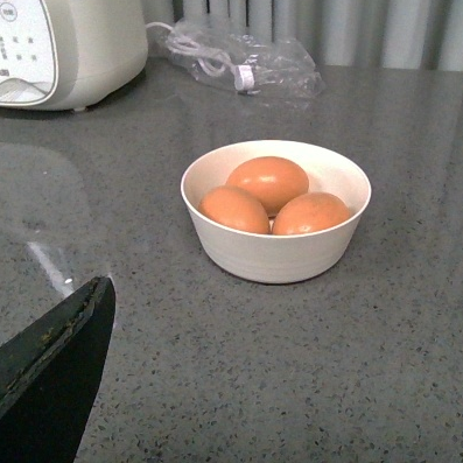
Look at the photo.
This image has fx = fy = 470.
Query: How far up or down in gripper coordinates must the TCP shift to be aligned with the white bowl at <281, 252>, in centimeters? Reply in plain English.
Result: Move the gripper 9 cm down.
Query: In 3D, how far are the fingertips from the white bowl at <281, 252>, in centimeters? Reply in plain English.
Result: Estimated at 15 cm.
